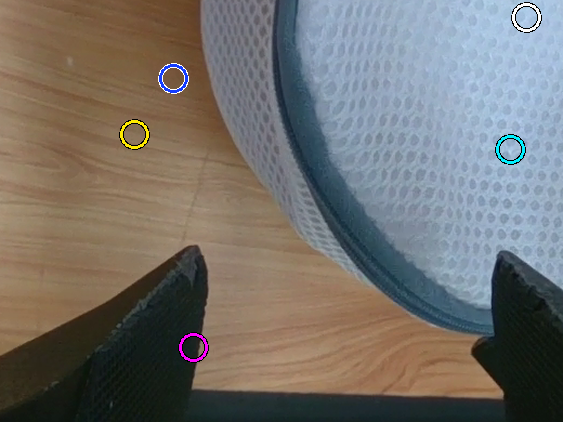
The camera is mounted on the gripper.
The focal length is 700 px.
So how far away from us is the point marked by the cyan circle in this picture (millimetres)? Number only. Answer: 178
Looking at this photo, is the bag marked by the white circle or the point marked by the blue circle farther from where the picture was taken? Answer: point marked by the blue circle
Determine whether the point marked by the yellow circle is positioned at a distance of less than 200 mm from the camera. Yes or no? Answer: no
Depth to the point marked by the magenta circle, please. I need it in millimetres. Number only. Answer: 139
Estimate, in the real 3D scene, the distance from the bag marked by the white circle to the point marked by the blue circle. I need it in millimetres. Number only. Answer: 135
